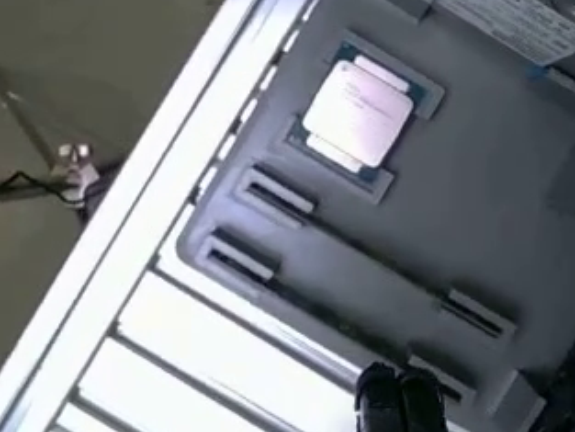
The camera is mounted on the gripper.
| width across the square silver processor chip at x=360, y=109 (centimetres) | 4 |
